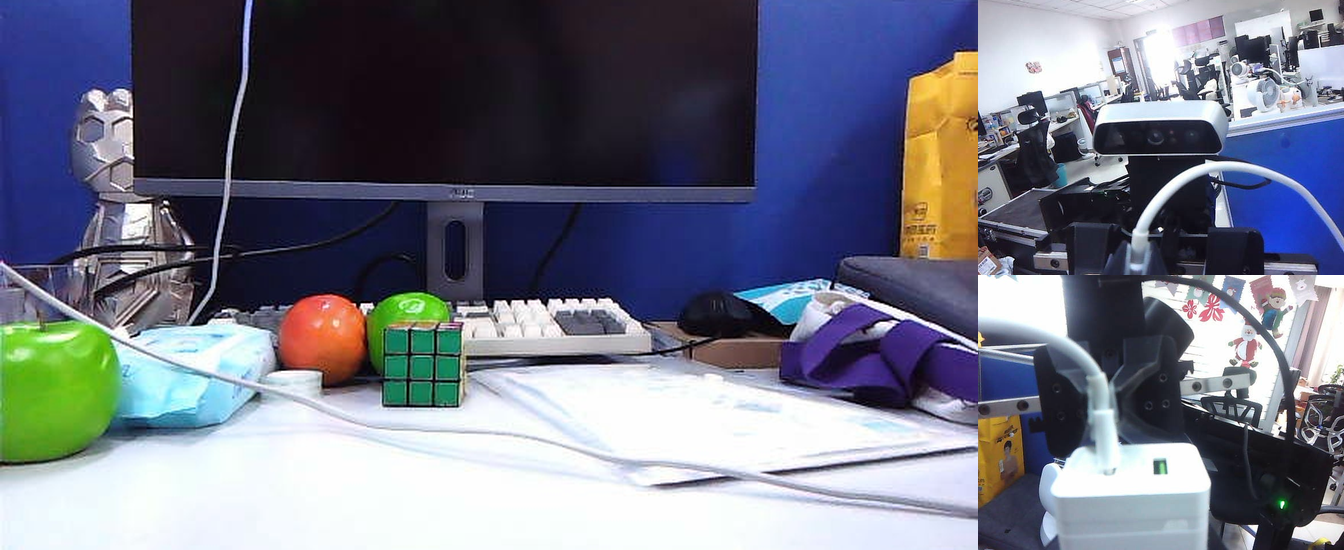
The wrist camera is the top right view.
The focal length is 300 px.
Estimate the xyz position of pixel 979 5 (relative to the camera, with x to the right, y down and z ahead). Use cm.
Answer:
(-241.5, -176.4, 404.6)

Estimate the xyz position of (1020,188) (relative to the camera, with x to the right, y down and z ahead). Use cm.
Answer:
(-137.8, 49.9, 302.8)

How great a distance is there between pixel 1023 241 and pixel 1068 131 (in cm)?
284.4

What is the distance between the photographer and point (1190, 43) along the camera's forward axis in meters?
6.411

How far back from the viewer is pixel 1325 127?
54.6cm

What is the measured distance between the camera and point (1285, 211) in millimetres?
609

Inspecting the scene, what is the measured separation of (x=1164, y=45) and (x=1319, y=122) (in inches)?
242.57

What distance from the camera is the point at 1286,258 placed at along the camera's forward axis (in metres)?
0.166

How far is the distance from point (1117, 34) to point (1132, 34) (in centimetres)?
32.2

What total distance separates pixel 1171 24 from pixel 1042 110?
11.880ft

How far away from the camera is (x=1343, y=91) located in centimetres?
207.6

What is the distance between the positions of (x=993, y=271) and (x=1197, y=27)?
18.743 ft

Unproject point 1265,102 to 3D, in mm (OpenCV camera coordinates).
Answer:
(782, -262, 2249)

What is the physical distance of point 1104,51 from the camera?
638.7cm

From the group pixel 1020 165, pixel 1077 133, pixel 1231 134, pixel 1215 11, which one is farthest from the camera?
pixel 1215 11

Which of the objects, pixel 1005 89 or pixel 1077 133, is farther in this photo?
pixel 1077 133

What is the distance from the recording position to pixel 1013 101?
13.693 feet

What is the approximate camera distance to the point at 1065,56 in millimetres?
5329

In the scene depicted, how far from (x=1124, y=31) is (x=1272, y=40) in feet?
13.006

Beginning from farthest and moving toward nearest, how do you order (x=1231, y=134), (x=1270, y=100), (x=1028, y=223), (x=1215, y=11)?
(x=1215, y=11) > (x=1270, y=100) > (x=1028, y=223) > (x=1231, y=134)

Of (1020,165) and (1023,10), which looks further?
(1023,10)

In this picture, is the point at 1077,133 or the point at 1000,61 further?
the point at 1077,133

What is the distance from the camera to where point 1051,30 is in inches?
202.77
